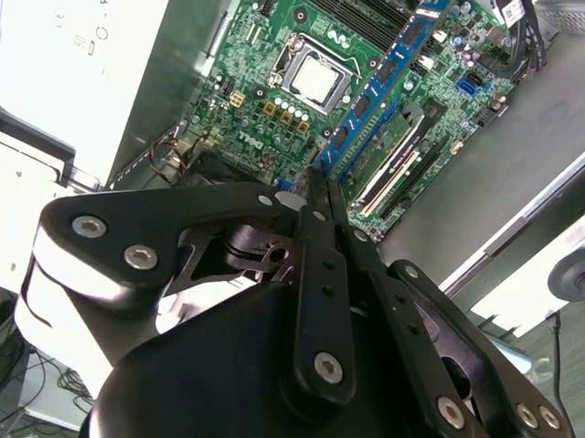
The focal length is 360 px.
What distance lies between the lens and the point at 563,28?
290 millimetres

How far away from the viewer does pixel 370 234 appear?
16.21 inches

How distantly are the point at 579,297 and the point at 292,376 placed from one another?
52.9 cm

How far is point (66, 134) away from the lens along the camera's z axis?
224 millimetres

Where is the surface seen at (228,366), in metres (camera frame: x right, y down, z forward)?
(-0.011, 0.026, 0.064)

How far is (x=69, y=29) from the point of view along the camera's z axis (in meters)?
0.19

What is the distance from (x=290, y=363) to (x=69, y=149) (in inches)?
9.01

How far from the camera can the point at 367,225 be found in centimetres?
40.6

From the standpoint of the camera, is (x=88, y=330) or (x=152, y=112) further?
(x=152, y=112)

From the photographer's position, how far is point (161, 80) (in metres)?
0.24

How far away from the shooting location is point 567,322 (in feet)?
1.53

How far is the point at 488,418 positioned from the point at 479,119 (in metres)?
0.31

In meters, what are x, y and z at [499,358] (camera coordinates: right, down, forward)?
(0.054, 0.037, 0.093)

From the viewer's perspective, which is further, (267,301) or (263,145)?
(263,145)

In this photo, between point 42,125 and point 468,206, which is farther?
point 468,206

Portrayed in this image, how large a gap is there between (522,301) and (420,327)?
0.47 meters

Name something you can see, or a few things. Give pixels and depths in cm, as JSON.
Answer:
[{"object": "CPU", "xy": [315, 80], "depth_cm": 32.7}]

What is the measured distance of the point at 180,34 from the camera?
0.750 feet
